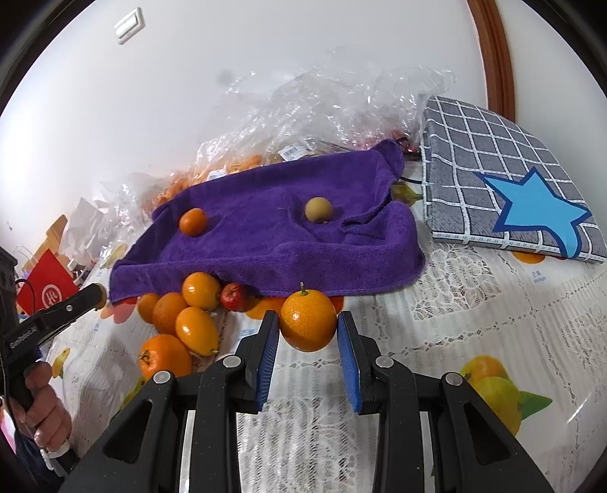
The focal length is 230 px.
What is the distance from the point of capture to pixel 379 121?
11.62 inches

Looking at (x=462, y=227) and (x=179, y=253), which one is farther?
(x=179, y=253)

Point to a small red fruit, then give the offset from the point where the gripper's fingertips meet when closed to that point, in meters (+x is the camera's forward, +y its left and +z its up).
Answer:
(233, 297), offset (0.047, 0.059, 0.006)

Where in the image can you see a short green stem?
(303, 291)

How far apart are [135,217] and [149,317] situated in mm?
310

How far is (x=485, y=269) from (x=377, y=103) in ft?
0.878

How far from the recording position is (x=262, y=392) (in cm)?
7.2

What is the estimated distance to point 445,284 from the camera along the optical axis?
15.4 centimetres

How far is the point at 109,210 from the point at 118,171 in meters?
0.259

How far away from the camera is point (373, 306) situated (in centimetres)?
16.0

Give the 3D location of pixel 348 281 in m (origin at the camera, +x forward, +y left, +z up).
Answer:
(0.159, -0.028, -0.016)

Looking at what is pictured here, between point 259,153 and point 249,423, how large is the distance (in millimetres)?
416

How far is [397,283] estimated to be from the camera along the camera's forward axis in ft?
0.508

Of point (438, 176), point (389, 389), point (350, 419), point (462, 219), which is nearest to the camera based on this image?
point (389, 389)

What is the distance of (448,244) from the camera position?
0.179 metres

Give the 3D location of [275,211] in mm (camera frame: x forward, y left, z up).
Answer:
(282, 39, 58)

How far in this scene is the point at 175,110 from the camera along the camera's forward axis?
402 mm

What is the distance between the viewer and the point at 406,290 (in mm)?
161

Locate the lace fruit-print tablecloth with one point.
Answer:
(474, 322)
